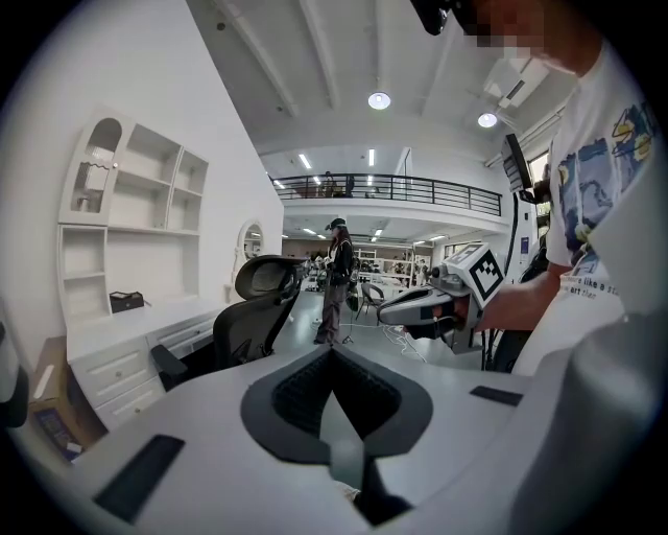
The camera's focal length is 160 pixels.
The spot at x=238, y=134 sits 1.40 metres from the camera.
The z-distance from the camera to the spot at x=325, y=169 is 6.50 metres.
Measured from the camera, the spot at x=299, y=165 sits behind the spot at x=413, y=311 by 5.98 metres.
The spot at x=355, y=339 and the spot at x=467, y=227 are 5.02 metres apart.
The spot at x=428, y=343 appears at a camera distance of 1.92 metres.
